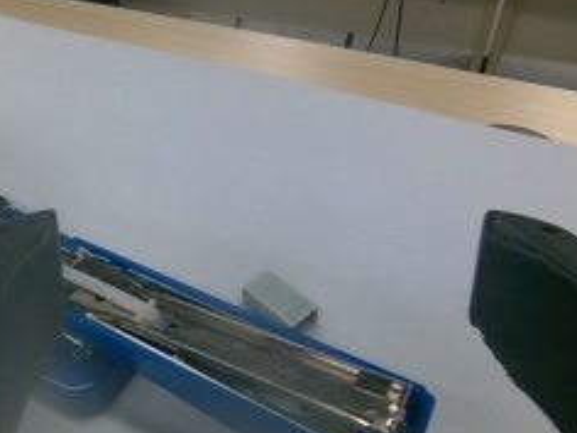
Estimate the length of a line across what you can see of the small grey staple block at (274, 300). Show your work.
Physical size ≈ 2.5 cm
Edge pixels: (248, 283), (309, 324)
Size in pixels = √((309 - 248)² + (324 - 283)²) = 73 px
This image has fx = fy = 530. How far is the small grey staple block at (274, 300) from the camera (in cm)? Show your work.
Depth = focal length · physical size / size in pixels = 530 · 2.5 / 73 = 18.2 cm
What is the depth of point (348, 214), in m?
0.218
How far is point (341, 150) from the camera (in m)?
0.253
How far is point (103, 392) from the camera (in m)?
0.154
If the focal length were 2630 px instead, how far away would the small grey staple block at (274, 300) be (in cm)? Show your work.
Depth = focal length · physical size / size in pixels = 2630 · 2.5 / 73 = 90.1 cm
